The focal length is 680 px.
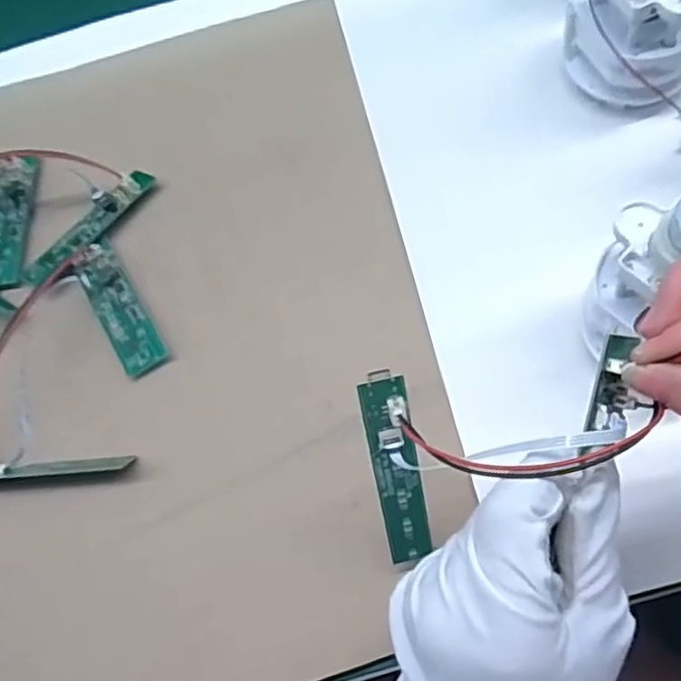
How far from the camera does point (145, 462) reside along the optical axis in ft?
1.07

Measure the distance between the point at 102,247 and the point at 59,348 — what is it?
0.06m

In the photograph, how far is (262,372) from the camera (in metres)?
0.34

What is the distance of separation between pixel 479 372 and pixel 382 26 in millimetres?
228

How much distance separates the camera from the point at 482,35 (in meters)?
0.40

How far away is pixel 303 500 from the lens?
1.035ft

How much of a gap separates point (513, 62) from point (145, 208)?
0.22 metres

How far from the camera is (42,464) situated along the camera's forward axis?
12.83 inches

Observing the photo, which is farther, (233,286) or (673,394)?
(233,286)

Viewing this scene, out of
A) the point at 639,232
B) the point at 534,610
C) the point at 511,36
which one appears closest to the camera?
the point at 534,610

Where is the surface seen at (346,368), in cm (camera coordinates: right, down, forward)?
(0.4, 1.4, 32.9)

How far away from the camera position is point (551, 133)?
14.44 inches

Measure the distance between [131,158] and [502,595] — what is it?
40.7 cm

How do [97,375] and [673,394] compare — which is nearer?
[673,394]

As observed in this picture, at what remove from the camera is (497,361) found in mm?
318

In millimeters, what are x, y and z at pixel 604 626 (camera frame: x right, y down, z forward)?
(78, 85, 188)

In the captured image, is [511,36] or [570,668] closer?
[570,668]

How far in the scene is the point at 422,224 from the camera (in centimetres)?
35.5

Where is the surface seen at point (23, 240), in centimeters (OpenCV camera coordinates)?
(-16.3, -5.1, 39.3)

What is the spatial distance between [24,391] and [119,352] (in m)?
0.04

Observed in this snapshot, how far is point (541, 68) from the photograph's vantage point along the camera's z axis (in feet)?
1.24

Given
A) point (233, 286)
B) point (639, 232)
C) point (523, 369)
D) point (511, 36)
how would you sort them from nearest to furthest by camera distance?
point (639, 232) → point (523, 369) → point (233, 286) → point (511, 36)

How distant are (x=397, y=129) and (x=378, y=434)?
20.1cm
